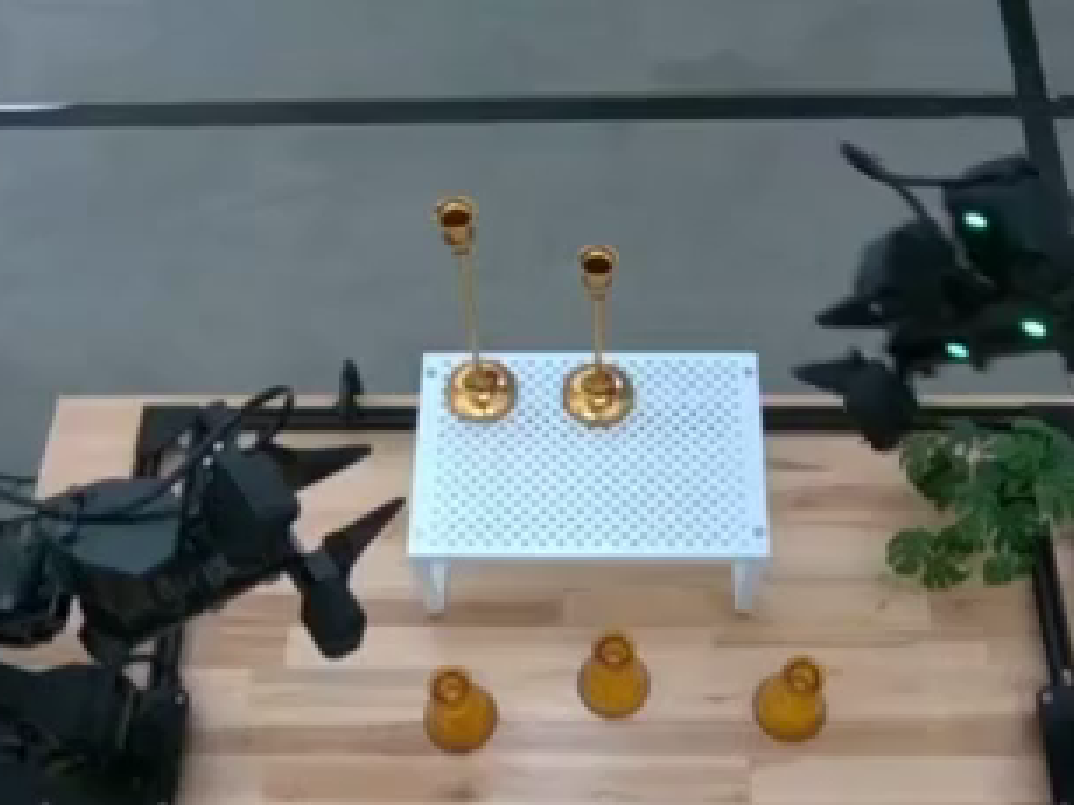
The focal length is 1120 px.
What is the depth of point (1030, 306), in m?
0.72
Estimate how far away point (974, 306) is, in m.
0.78
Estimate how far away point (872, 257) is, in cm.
79.3
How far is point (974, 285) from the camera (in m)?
0.79
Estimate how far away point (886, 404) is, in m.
0.80
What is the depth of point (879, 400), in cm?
79.4
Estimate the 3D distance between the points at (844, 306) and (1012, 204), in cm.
18.9
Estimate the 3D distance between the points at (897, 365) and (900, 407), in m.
0.04
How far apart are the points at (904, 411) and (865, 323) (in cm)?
11.7
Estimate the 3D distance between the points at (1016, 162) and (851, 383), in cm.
17.8
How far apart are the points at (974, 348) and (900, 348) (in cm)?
5.5
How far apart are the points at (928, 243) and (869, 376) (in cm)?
13.6
